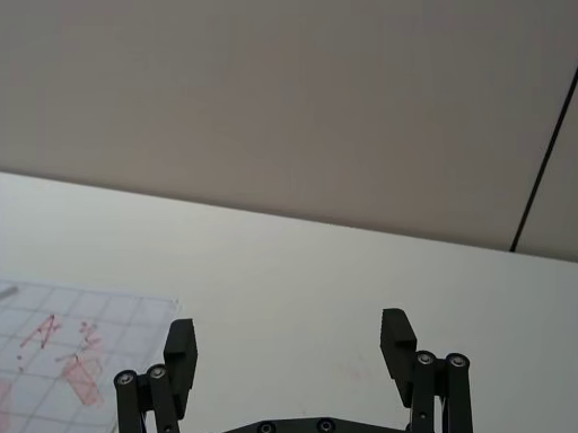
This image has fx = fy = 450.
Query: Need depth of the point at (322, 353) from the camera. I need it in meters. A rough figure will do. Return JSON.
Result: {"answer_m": 0.33}
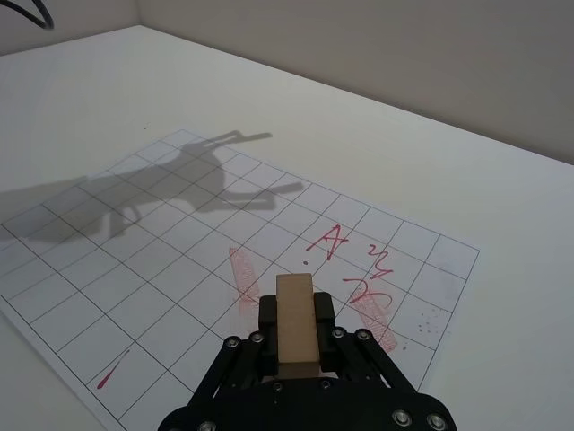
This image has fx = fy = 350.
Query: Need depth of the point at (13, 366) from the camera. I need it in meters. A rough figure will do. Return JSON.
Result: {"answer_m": 0.18}
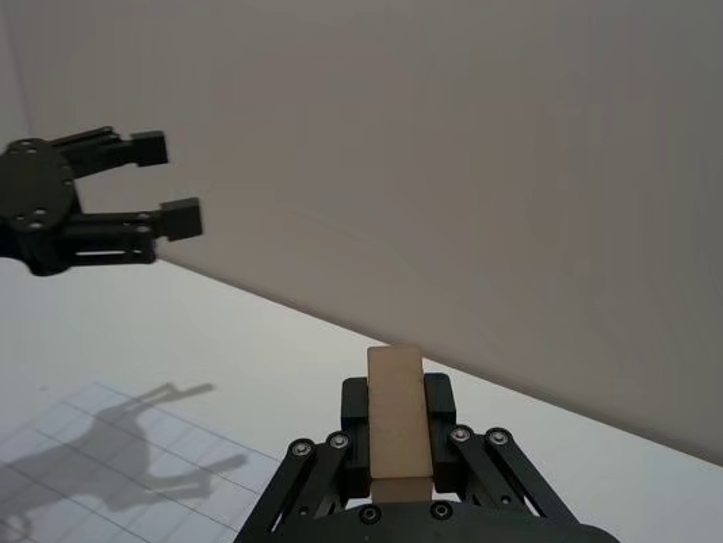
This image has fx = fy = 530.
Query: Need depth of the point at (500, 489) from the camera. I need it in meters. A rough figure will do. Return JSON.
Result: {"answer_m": 0.12}
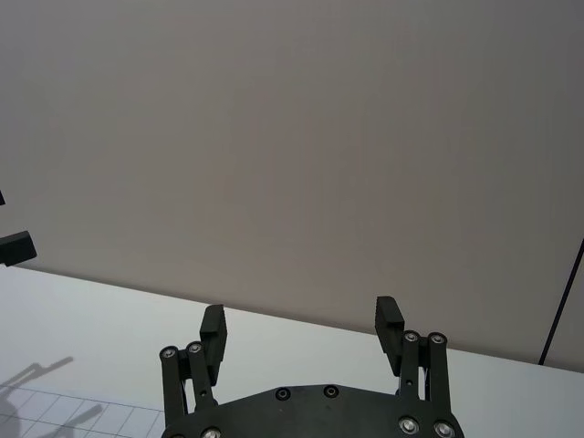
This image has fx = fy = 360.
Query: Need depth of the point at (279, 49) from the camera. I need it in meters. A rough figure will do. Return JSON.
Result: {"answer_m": 0.34}
